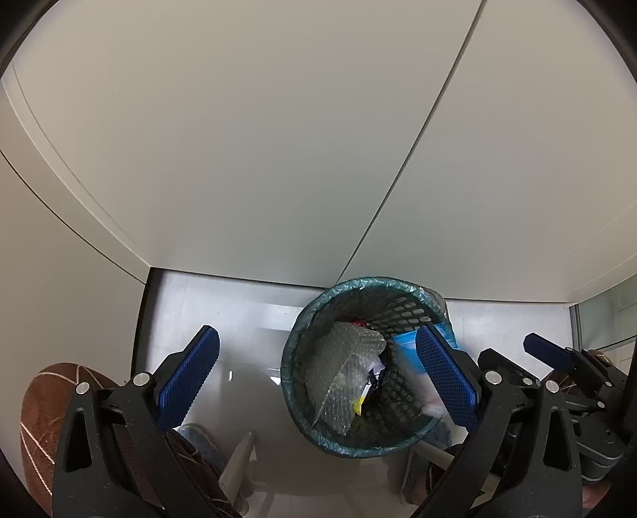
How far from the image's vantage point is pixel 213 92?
128 millimetres

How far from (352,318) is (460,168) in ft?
1.216

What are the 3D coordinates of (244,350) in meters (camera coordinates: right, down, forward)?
(-0.170, 0.210, 0.537)

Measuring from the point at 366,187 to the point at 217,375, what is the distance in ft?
1.733

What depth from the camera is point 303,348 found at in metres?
0.378

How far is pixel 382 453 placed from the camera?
0.857 feet

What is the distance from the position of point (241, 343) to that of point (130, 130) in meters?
0.504

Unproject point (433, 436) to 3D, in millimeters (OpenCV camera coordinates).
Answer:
(297, 443, 452)

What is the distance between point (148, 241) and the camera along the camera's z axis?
356 mm

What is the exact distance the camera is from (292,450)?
460 mm

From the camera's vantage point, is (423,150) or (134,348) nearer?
(423,150)

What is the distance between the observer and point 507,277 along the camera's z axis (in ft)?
1.259

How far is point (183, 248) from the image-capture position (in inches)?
14.88

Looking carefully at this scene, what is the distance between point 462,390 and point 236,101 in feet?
0.663

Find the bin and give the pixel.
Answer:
(358,399)

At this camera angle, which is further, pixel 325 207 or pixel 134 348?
pixel 134 348

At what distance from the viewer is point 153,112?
134 mm

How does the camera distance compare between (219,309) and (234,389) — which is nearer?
(234,389)
